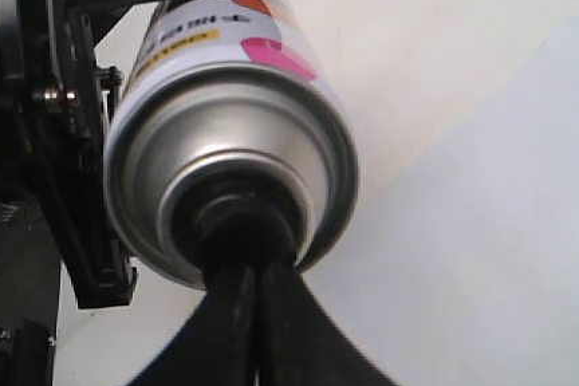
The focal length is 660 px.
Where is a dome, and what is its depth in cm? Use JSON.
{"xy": [223, 153], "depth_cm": 13.1}
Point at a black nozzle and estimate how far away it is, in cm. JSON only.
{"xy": [237, 219], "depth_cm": 12.4}
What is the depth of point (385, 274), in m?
0.320
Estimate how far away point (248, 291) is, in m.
0.103
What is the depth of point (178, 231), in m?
0.133
